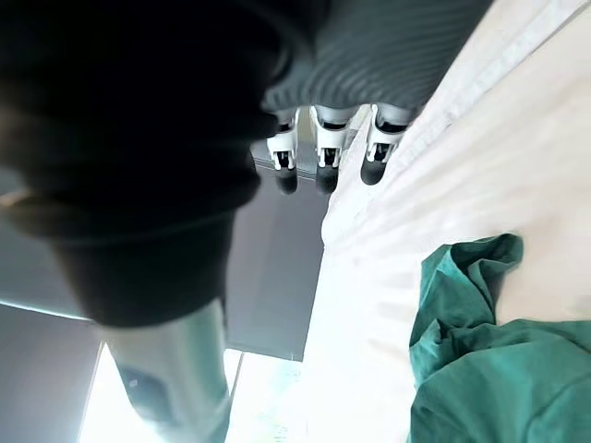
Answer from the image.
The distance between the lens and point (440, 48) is 69 millimeters.
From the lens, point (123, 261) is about 60 millimeters away.
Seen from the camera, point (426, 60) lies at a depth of 73 millimeters.
